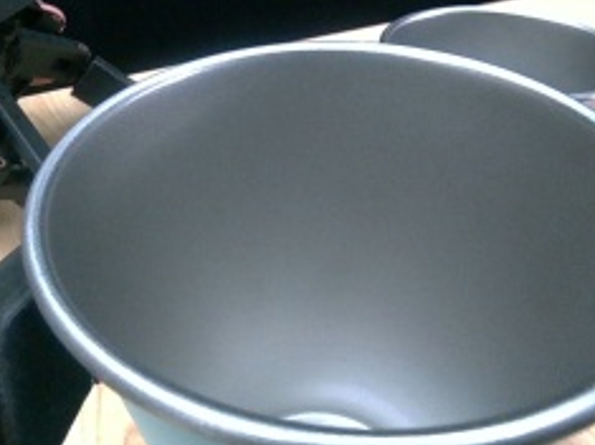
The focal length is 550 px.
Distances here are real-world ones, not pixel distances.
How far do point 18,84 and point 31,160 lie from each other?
68 mm

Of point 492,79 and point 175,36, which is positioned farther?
point 175,36

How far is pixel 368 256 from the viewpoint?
128 mm

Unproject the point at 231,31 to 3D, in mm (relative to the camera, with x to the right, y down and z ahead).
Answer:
(-131, -379, 1083)

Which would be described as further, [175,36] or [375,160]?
[175,36]

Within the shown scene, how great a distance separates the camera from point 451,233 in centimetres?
11.2

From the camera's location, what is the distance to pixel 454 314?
0.381ft

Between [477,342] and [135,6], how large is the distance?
1008 millimetres

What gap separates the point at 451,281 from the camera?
0.115 m

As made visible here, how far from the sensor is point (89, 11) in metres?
0.942

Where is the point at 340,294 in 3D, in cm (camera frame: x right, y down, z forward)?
(1.0, 1.8, 13.4)

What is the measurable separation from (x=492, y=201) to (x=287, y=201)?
0.140ft

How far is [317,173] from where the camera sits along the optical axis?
12.0 cm

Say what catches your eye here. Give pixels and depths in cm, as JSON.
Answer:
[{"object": "cup", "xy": [360, 284], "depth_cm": 13.2}]

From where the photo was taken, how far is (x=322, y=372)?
0.475 ft

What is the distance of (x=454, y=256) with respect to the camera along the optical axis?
0.371 ft

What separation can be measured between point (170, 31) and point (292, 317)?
3.272 ft

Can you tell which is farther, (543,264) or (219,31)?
(219,31)
